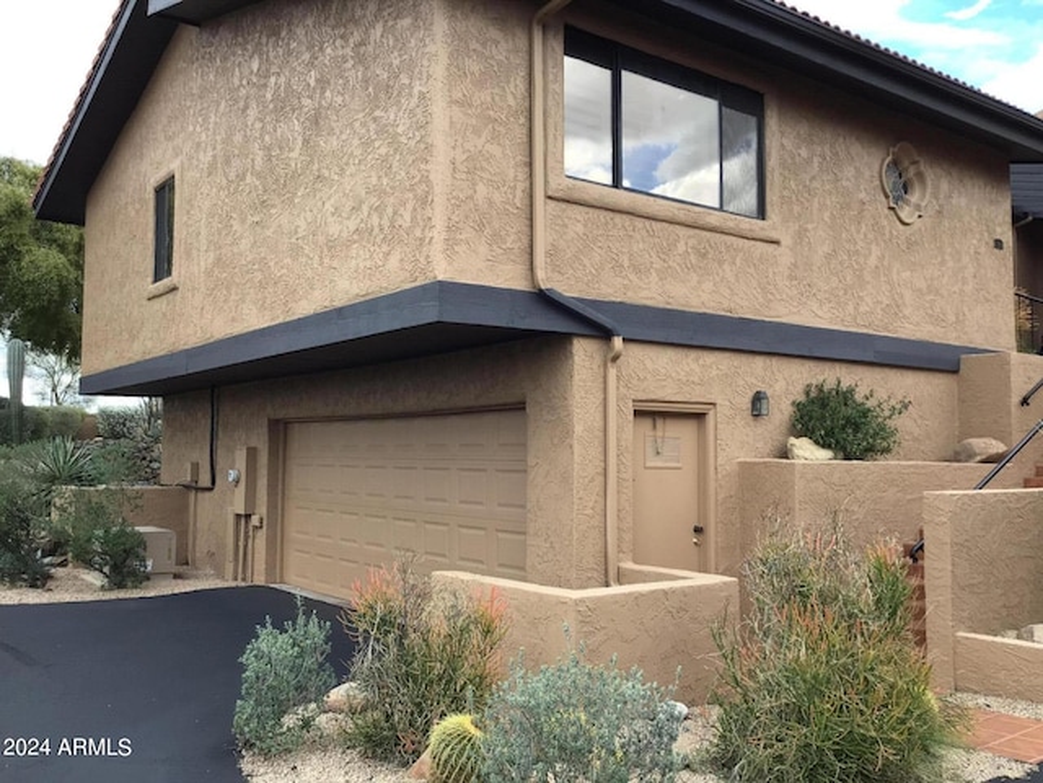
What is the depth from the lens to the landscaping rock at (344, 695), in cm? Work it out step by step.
Edge pixels: (323, 697), (363, 697)
Actual span across the view ≈ 27.2 cm
Span in pixels = 363 − 323 = 40 px
Focal length ≈ 1000 px
Distance from the camera = focal length × actual span / span in pixels = 1000 × 27.2 / 40 = 680.0 cm
